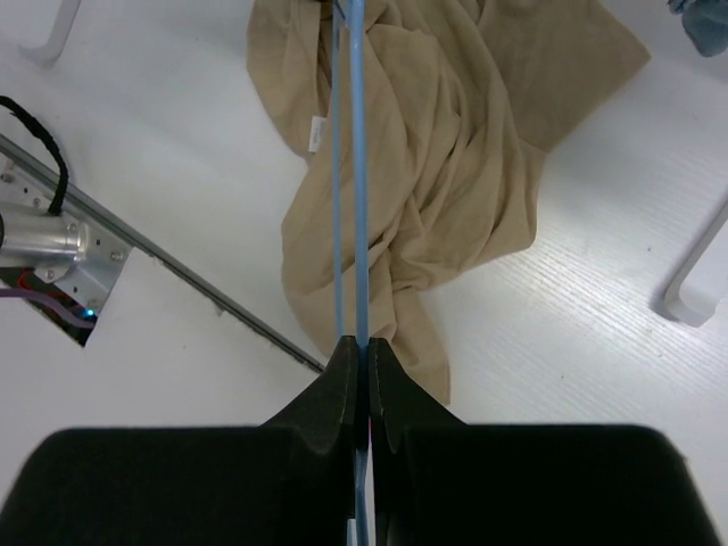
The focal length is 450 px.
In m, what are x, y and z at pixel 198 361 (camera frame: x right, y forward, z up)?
(-0.178, 0.455, -0.084)

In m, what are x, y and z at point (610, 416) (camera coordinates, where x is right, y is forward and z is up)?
(0.195, 0.364, -0.113)

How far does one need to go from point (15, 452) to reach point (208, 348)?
291mm

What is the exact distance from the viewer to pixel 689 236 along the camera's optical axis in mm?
349

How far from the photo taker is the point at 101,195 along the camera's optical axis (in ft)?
1.609

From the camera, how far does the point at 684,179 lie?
0.350 meters

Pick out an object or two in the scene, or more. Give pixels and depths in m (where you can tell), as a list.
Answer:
- t-shirt (455,171): 0.366 m
- hanger (361,171)

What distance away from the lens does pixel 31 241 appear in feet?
1.470

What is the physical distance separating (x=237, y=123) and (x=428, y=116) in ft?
0.680

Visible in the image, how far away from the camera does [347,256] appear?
37.3 cm

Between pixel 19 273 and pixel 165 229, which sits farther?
pixel 19 273

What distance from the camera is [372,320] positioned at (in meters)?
0.360

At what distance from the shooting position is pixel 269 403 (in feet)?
1.430

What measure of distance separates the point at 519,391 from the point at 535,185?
0.174 metres

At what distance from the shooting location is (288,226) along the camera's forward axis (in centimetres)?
41.3

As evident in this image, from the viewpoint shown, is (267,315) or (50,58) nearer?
(267,315)

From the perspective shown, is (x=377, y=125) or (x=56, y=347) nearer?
(x=377, y=125)

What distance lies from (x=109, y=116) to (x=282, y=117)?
0.745 feet
